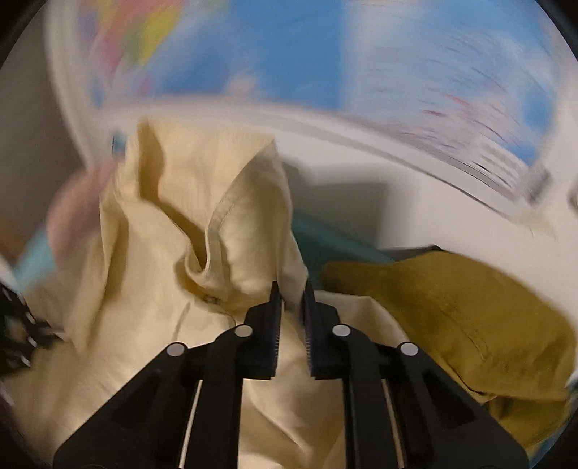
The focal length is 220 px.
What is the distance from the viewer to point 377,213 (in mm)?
159

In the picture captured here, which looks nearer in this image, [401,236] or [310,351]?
[310,351]

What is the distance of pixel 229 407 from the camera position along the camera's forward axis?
0.04m

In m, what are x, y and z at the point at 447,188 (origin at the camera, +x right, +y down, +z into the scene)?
(0.102, -0.031, 0.116)

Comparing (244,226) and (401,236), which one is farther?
(401,236)

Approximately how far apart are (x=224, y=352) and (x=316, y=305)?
4.6 centimetres

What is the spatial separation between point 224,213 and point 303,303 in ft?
0.20

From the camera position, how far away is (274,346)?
75 mm

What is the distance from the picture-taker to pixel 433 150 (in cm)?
10.8

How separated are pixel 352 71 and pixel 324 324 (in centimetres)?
14.0

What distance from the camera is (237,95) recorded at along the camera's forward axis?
0.16 m

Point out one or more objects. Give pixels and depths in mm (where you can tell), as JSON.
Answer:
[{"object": "coloured wall map", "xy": [289, 54], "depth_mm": 114}, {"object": "mustard garment", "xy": [452, 317]}]

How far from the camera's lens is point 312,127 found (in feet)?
0.48

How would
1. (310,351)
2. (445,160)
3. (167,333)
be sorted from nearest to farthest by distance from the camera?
(310,351) → (445,160) → (167,333)

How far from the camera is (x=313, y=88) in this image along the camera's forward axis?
12.6cm

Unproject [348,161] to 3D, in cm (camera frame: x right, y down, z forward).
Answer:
(4.2, -5.3, 14.8)

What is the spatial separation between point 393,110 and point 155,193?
0.20 m

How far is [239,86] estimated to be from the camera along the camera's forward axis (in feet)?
0.50
